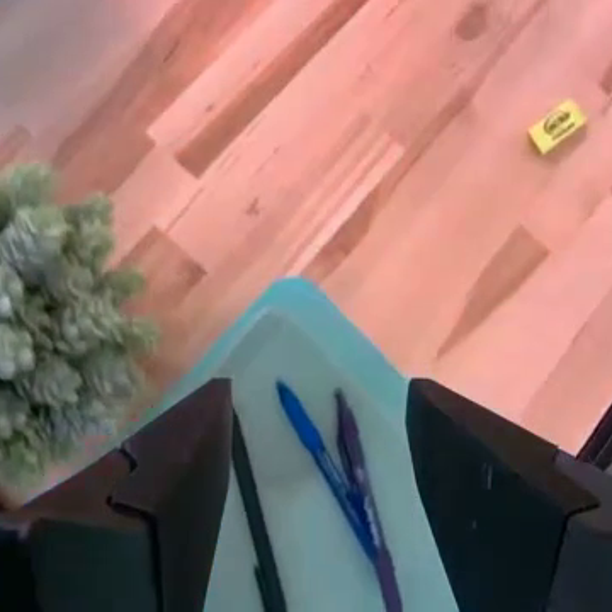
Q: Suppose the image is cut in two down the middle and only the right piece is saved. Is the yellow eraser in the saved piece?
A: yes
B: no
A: A: yes
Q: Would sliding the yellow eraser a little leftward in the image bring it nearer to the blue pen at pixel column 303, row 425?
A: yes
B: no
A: A: yes
